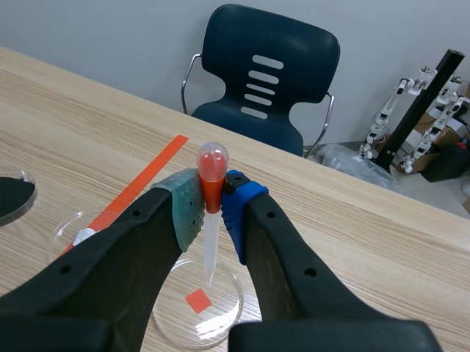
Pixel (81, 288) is 24.1cm above the table.
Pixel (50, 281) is 24.1cm above the table.
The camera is 29.7cm above the table.
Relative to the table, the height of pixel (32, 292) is 24.1cm.
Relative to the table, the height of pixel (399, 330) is 25.6cm.
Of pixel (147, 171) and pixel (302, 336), pixel (302, 336) is higher.
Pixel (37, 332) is 24.8cm above the table.
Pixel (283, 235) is 24.2cm above the table.
